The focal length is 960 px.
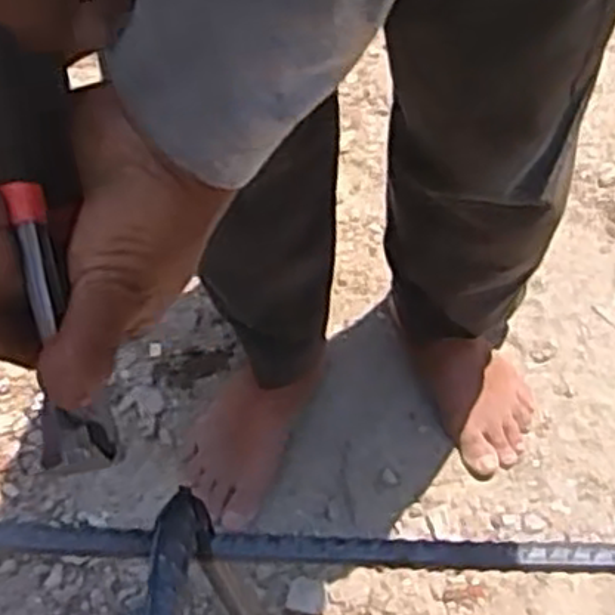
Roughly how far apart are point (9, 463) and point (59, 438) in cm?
62.9

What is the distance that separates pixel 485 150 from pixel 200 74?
270 mm

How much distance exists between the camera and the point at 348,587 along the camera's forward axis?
0.846 m

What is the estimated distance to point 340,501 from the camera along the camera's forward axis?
2.911 ft

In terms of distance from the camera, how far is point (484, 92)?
542mm

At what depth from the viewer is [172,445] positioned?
3.024 feet

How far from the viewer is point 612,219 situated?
1.010 meters

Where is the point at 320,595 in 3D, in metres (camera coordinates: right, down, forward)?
(0.012, 0.258, 0.843)

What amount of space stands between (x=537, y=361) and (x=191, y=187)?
0.653 m

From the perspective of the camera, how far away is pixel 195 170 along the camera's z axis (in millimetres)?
353

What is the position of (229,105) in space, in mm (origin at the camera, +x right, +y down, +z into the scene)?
(-26, -69, 336)

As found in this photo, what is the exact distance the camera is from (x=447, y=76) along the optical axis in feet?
1.843

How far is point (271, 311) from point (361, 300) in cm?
18.5

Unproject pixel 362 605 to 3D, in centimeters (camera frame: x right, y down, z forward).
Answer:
(5.0, 26.6, 83.7)

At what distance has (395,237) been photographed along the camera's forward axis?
2.685 feet

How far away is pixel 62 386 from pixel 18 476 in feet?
2.092

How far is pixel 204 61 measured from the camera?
0.336 m
